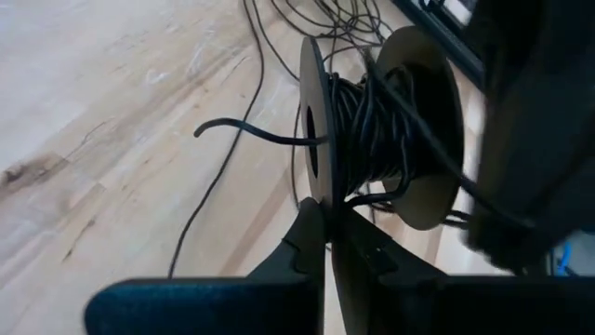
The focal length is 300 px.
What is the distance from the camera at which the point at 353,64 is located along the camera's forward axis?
13.43 inches

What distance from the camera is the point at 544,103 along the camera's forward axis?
0.066 m

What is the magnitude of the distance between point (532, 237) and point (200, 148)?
0.200 metres

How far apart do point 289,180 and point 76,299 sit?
155mm

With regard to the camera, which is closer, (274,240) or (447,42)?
(274,240)

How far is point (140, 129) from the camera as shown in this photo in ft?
0.677

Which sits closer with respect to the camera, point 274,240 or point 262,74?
point 274,240

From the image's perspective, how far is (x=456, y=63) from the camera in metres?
0.456

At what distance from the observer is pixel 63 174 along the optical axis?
176 mm

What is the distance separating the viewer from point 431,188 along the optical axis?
110 millimetres

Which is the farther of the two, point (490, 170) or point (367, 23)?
point (367, 23)

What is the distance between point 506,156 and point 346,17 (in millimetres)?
344

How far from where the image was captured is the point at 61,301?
0.157 meters

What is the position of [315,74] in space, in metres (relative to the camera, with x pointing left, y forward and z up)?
(-0.007, 0.106, 0.032)

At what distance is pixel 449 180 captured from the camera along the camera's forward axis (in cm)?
10.2

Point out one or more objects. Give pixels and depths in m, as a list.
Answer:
- round black spool (372,130): 0.108 m

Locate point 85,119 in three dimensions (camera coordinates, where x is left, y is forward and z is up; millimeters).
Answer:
(135, 192, 29)

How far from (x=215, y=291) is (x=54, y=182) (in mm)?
191
